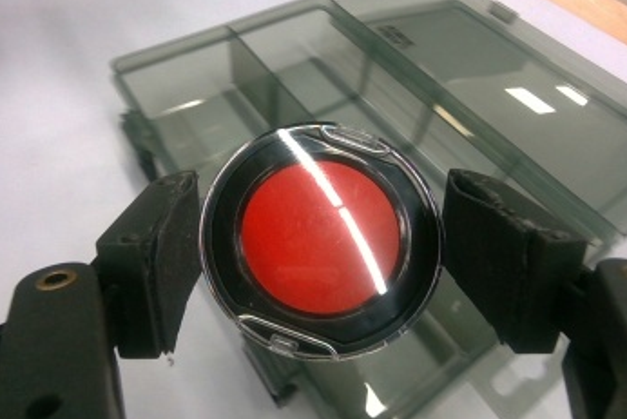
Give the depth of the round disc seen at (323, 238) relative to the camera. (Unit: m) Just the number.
0.09
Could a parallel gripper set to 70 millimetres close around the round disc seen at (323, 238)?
yes
